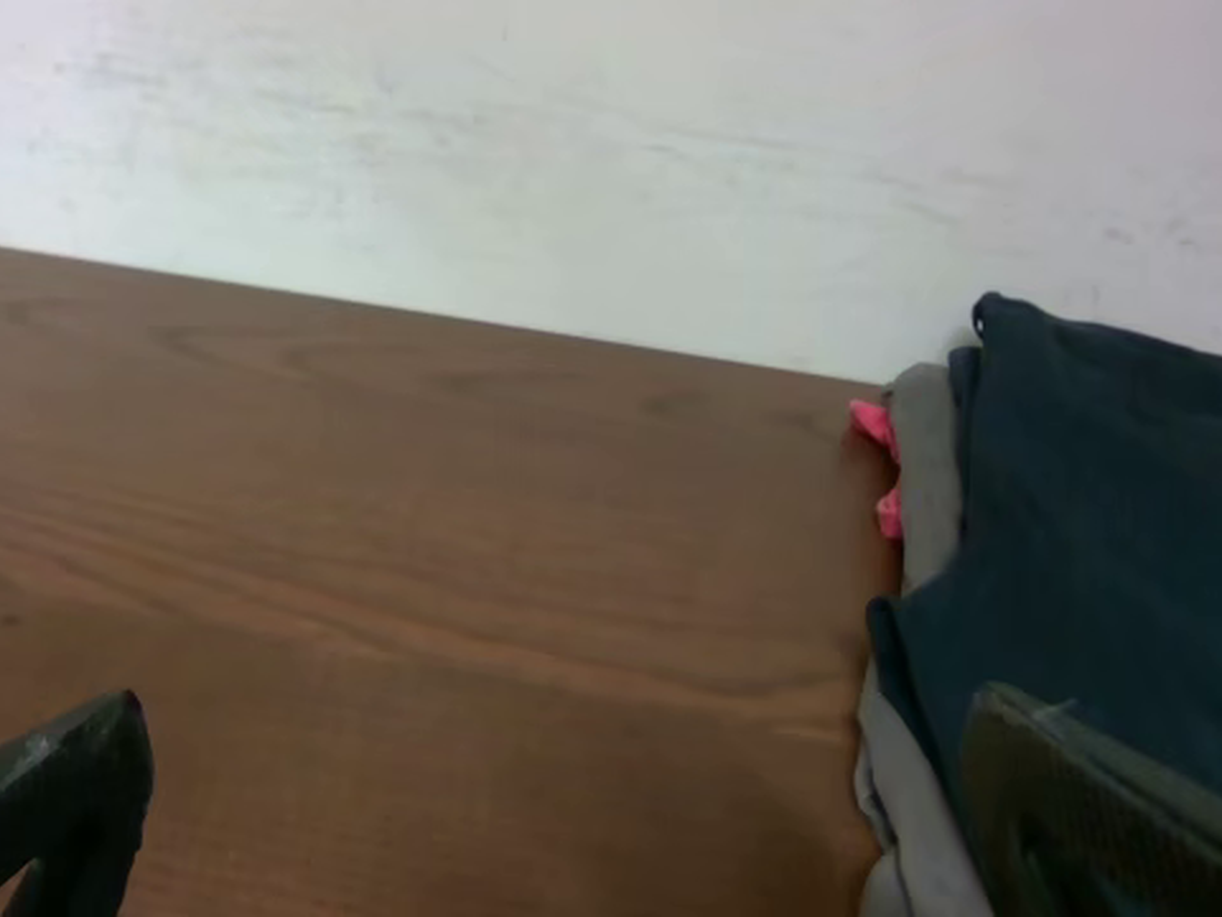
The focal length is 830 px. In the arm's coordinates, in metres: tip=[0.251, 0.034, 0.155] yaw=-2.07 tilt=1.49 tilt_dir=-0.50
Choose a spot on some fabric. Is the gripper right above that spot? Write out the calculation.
Fabric: pixel (925, 839)
Spot straight below the gripper: below the image
Gap right in the image ≈ 0.126 m
Gap up in the image ≈ 0.097 m
Image right, in the arm's axes = (cos(yaw), sin(yaw)) = (cos(-2.07), sin(-2.07)) = (-0.479, -0.878)
Image up, in the arm's axes = (-sin(yaw), cos(yaw)) = (0.878, -0.479)
Move = gap right × image right + gap up × image up = 0.126 × (-0.479, -0.878) + 0.097 × (0.878, -0.479) = (0.025, -0.157) m
Goal = tip + move = (0.251, 0.034) + (0.025, -0.157) = (0.276, -0.123) m
Distance to move = √(0.025² + (-0.157)²) = 0.159 m
Lined up (within 0.02 m)? 0.159 ≥ 0.02, so no
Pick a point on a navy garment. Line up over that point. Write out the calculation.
Navy garment: pixel (1151, 594)
Spot straight below the gripper: below the image
Gap right in the image ≈ 0.251 m
Gap up in the image ≈ 0.197 m
Image right, in the arm's axes = (cos(yaw), sin(yaw)) = (cos(-2.07), sin(-2.07)) = (-0.479, -0.878)
Image up, in the arm's axes = (-sin(yaw), cos(yaw)) = (0.878, -0.479)
Move = gap right × image right + gap up × image up = 0.251 × (-0.479, -0.878) + 0.197 × (0.878, -0.479) = (0.053, -0.315) m
Goal = tip + move = (0.251, 0.034) + (0.053, -0.315) = (0.304, -0.281) m
Distance to move = √(0.053² + (-0.315)²) = 0.319 m
Lined up before the move (within 0.02 m)? 0.319 ≥ 0.02, so no
